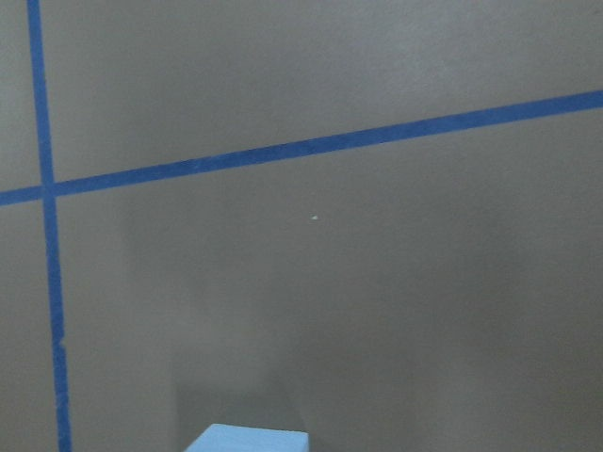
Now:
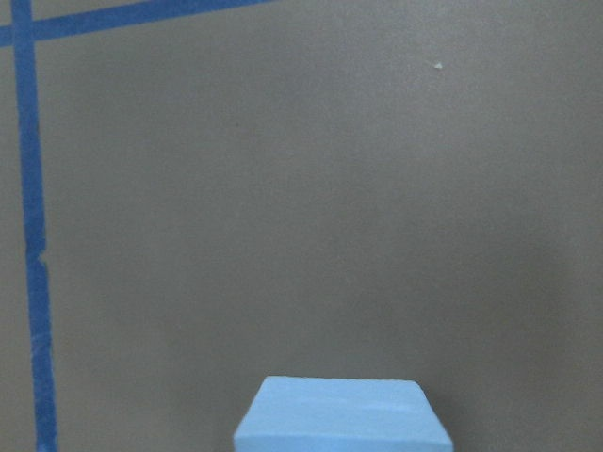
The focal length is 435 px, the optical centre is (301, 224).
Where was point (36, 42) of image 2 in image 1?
[56, 197]
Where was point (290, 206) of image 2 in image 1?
[220, 310]
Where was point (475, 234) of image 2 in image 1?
[338, 331]
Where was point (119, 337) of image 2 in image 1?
[111, 397]
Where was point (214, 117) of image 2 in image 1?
[171, 249]
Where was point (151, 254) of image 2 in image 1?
[131, 342]
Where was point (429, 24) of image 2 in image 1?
[309, 187]
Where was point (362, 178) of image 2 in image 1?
[266, 292]
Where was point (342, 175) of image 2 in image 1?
[253, 290]
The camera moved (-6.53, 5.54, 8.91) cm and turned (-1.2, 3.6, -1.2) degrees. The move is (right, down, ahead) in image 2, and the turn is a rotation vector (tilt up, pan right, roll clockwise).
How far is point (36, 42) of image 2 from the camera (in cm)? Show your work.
Match in image 1: (56, 197)
Lens distortion: small
With the camera's turn undone = (56, 197) rotated by (1.2, -3.6, 1.2) degrees = (19, 181)
Shift in y = 181 − 42 = 139 px
Pixels from centre = 181 − 224 = -43 px
Depth = (focal length × move down − pixels from centre × move ahead) ÷ shift = (435 × 5.54 − (-43) × 8.91) ÷ 139 = (2409.9 − (-383.13)) ÷ 139 = 2793.03 ÷ 139 = 20.1 cm
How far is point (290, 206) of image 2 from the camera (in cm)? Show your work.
Match in image 1: (220, 310)
Lens distortion: small
With the camera's turn undone = (220, 310) rotated by (1.2, -3.6, 1.2) degrees = (190, 300)
Shift in x = 190 − 290 = -100 px
Pixels from centre = 190 − 301 = -111 px
Depth = (focal length × move right − pixels from centre × move ahead) ÷ shift = (435 × (-6.53) − (-111) × 8.91) ÷ (-100) = (-2840.55 − (-989.01)) ÷ (-100) = -1851.54 ÷ (-100) = 18.5 cm
